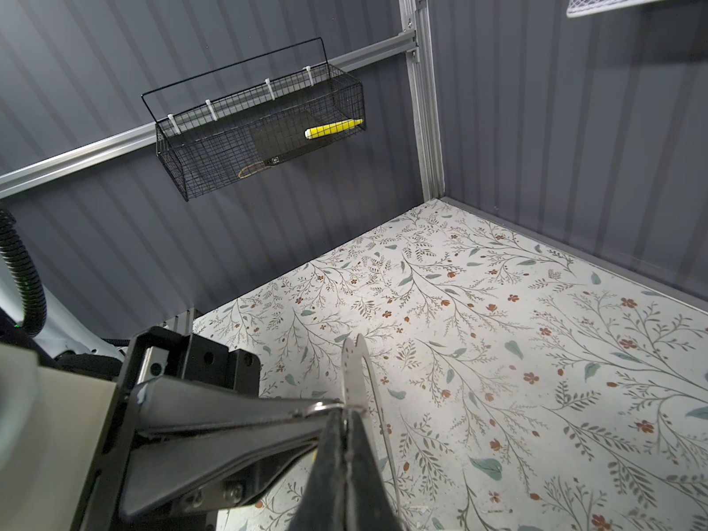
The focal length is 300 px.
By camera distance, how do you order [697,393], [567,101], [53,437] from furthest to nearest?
[567,101] → [697,393] → [53,437]

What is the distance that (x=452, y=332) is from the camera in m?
0.49

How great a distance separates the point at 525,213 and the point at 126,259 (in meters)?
0.89

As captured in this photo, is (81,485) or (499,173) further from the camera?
(499,173)

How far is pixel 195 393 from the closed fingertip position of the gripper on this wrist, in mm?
64

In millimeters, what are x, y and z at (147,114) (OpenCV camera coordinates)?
(-397, -272, 555)

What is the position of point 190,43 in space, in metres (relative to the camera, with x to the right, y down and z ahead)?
(-0.305, -0.388, 0.537)

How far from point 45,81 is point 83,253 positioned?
11.84 inches

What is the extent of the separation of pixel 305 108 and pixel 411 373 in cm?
55.4

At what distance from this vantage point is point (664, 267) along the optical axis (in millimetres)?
470

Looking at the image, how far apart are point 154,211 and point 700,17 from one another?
34.58 inches

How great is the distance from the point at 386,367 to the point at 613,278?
38.6 centimetres

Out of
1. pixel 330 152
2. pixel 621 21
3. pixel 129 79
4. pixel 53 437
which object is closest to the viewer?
pixel 53 437

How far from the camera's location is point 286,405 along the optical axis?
112 mm

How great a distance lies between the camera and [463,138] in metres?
0.73

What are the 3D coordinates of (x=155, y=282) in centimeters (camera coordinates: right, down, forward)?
(-47.0, 3.7, 69.3)

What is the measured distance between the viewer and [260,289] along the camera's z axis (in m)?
0.73

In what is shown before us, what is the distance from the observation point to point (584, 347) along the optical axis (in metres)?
0.41

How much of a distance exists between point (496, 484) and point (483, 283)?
0.31 meters

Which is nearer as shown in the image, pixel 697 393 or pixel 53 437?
pixel 53 437

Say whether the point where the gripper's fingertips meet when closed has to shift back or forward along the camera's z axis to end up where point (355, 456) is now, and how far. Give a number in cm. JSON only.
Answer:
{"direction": "back", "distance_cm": 2.2}

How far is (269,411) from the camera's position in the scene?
0.367 feet

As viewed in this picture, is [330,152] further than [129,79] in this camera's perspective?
Yes

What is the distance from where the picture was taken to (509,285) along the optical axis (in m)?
0.53

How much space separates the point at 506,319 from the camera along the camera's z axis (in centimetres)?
48.1

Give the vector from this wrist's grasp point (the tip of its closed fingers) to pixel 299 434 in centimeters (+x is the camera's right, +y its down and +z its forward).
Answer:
(-1.6, 0.8, 1.2)

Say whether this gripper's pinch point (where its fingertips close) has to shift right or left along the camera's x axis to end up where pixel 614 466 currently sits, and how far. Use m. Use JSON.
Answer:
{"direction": "right", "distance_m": 0.267}
